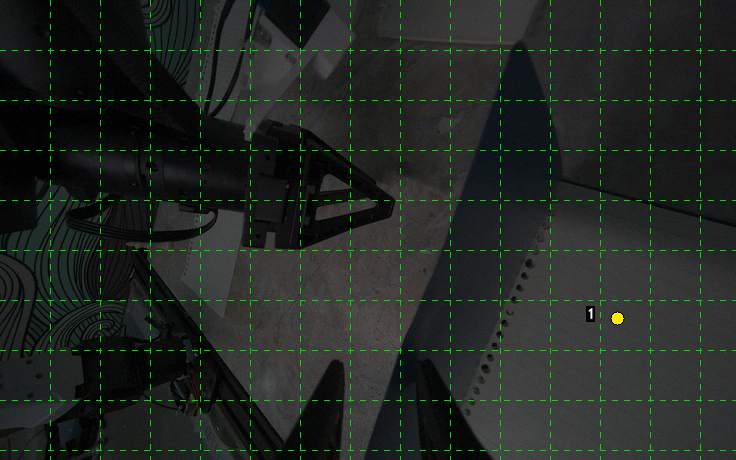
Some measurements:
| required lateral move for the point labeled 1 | right |
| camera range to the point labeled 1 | 0.176 metres |
